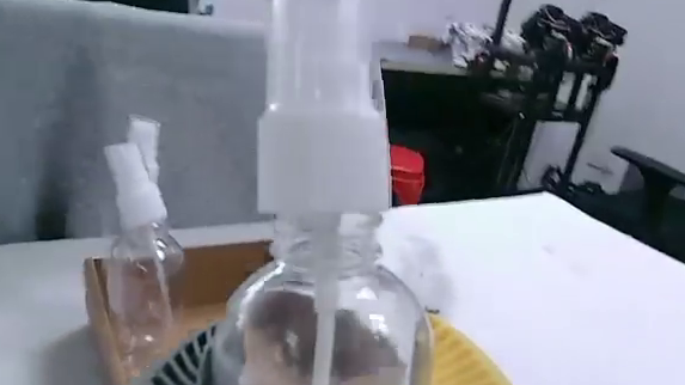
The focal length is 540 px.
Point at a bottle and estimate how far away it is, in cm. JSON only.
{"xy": [144, 270], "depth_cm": 29.2}
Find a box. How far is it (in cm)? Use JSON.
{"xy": [215, 270], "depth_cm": 40.5}
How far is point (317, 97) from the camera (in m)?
0.117
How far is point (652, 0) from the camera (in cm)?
217.4
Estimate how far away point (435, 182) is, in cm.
203.7
